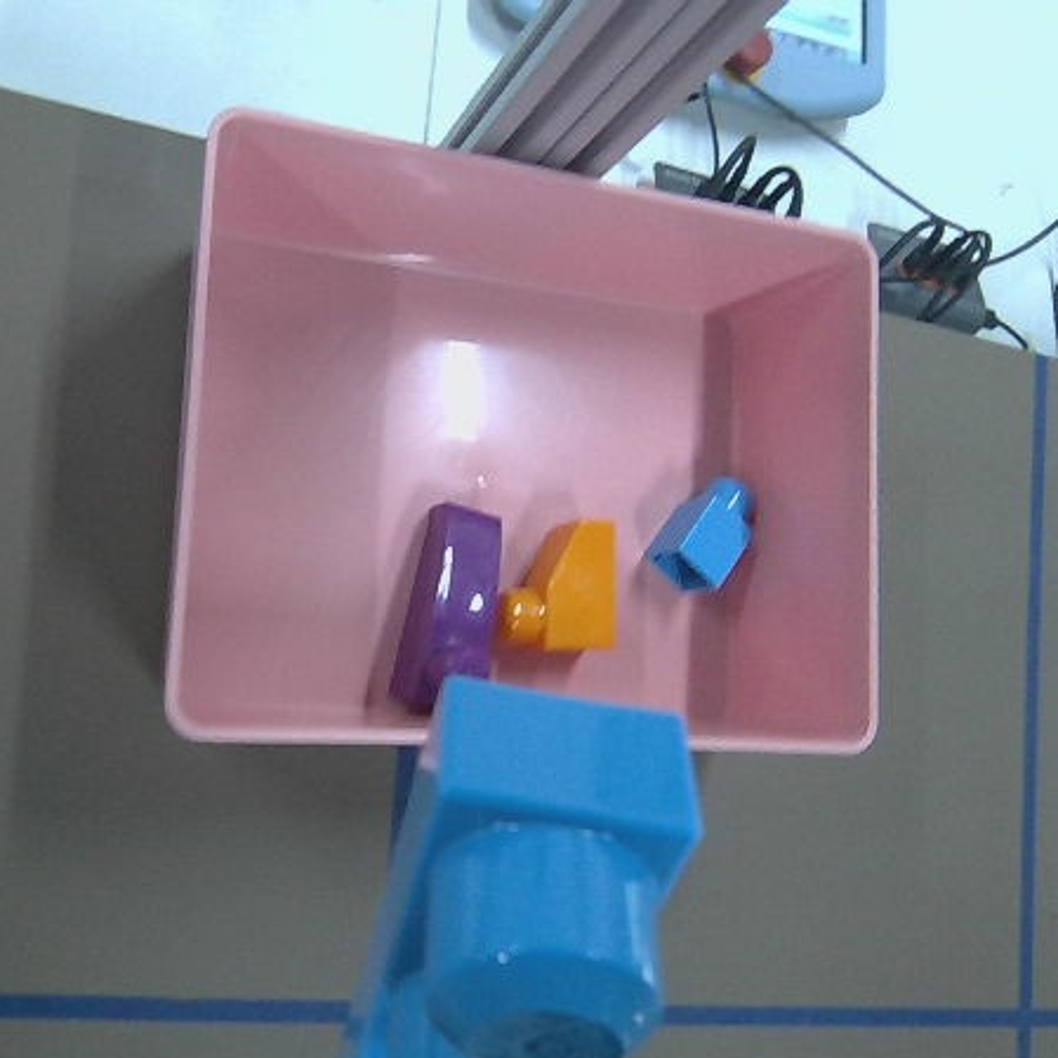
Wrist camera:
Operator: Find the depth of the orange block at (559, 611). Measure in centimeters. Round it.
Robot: 54 centimeters
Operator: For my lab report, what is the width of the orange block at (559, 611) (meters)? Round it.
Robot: 0.05 meters
